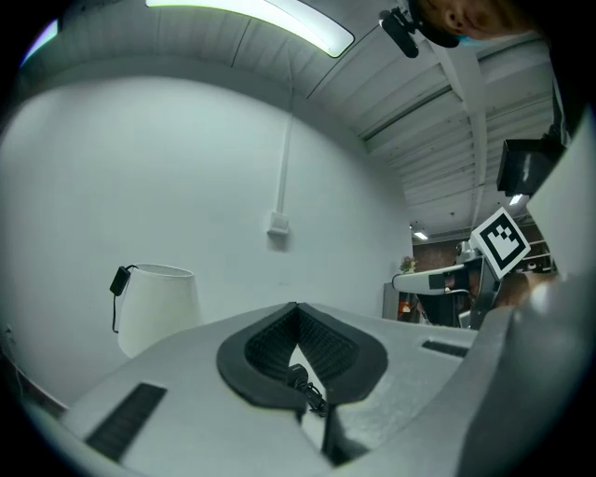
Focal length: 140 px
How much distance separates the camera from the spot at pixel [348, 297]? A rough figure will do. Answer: Estimated at 82 cm.
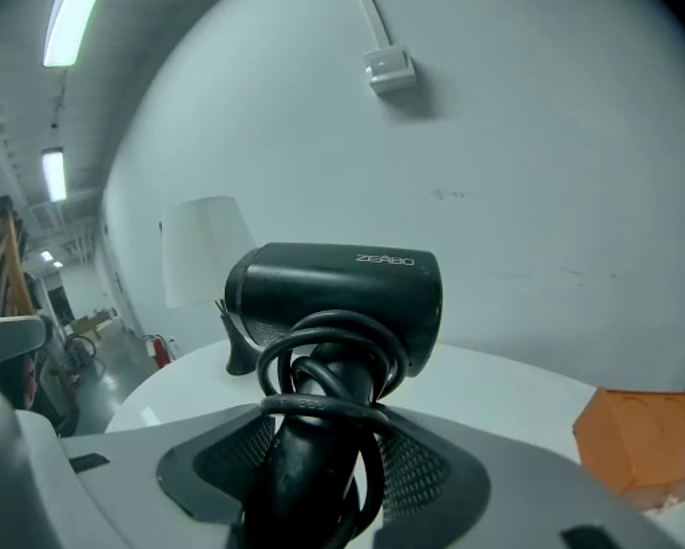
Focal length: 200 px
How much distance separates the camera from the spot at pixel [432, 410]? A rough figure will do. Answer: Estimated at 26 cm.
